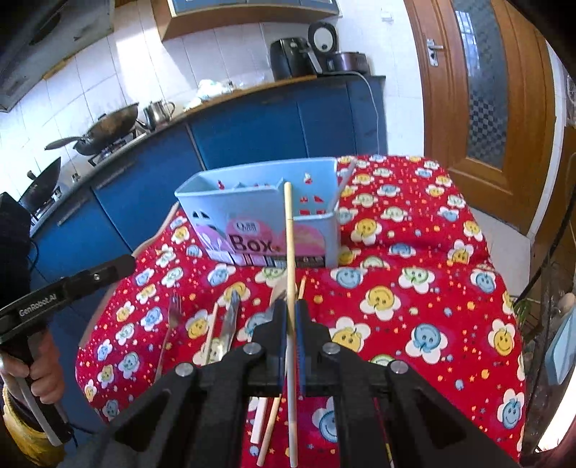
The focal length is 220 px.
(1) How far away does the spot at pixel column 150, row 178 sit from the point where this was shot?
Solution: ~0.589m.
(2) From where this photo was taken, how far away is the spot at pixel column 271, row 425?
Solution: ~0.132m.
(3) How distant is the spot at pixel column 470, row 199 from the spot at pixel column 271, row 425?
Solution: ~1.531m.
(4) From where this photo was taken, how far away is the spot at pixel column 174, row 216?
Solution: ~0.435m.
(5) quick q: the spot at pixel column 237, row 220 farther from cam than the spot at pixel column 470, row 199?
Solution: No.
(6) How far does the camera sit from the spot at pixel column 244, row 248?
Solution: ~0.259m.
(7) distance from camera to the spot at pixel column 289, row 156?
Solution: ~0.905m.
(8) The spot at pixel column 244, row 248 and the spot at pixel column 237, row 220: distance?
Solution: ~0.041m.
